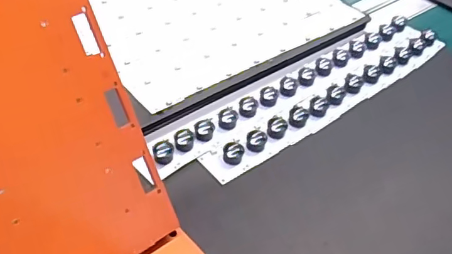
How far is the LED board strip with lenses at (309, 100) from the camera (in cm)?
58.6
